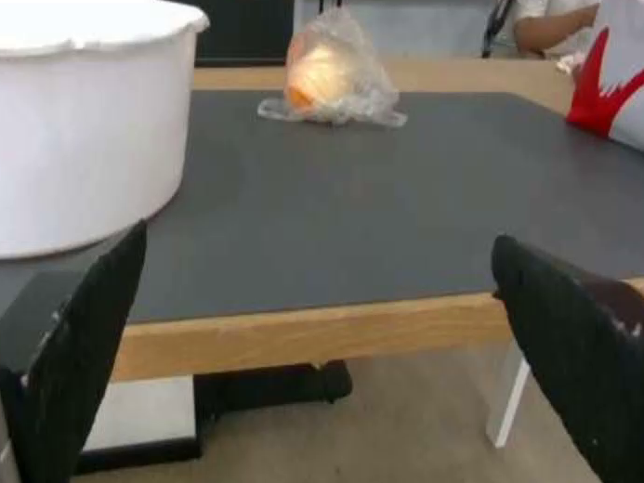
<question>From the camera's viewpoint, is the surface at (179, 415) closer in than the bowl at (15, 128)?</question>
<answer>no</answer>
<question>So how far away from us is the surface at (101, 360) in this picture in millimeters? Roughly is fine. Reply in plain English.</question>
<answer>102 mm.</answer>
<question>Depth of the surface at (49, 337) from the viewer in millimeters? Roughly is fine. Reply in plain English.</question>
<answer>Its depth is about 81 mm.</answer>
